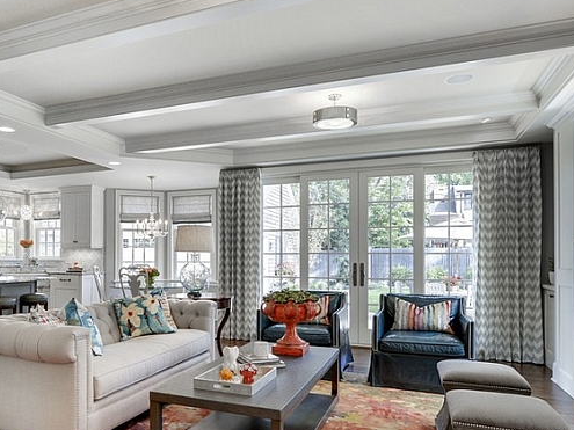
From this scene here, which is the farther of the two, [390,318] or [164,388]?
[390,318]

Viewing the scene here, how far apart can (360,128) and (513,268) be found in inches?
95.0

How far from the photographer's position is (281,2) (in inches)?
104

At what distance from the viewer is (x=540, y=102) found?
15.3ft

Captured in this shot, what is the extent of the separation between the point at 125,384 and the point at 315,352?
1466 mm

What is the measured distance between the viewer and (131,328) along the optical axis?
13.1 feet

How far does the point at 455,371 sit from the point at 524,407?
79cm

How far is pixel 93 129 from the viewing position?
17.4ft

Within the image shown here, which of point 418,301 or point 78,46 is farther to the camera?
point 418,301

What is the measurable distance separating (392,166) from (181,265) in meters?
4.16

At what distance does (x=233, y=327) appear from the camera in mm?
6628

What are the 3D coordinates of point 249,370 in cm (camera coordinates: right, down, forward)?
(-21, 87, 264)

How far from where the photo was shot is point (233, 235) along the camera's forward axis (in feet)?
22.1

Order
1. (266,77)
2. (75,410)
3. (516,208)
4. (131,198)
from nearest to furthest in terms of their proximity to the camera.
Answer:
(75,410)
(266,77)
(516,208)
(131,198)

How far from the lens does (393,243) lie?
6.32 meters

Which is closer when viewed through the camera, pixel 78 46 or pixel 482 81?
pixel 78 46

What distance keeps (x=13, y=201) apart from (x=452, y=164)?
751 centimetres

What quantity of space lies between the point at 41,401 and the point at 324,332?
2786 mm

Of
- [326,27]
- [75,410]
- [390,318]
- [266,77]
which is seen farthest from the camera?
[390,318]

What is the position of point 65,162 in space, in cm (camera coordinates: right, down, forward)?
(-335, -79, 696)

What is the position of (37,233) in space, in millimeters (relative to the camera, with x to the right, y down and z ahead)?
(-4864, 353, 8834)

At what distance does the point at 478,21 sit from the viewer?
329 centimetres

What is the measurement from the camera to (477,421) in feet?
7.51
